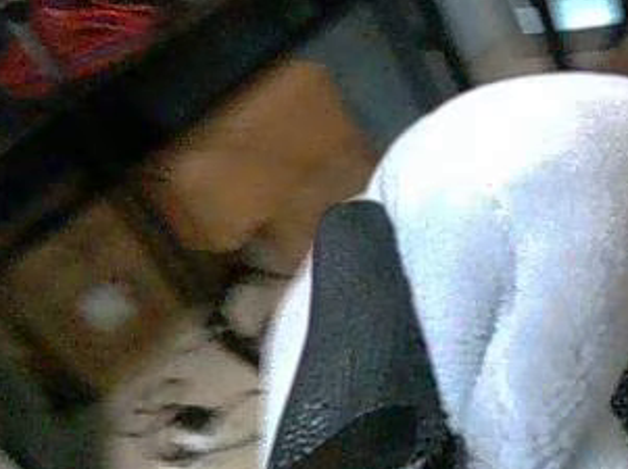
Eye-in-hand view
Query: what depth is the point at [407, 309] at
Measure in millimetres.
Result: approx. 67 mm
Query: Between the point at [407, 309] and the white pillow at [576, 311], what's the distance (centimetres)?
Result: approx. 1.4 cm
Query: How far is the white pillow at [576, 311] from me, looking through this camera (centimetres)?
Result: approx. 5.9 cm
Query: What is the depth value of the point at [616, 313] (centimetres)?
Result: approx. 6.0 cm
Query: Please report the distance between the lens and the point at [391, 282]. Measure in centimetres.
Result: approx. 7.0 cm
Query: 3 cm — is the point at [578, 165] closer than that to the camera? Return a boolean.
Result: false
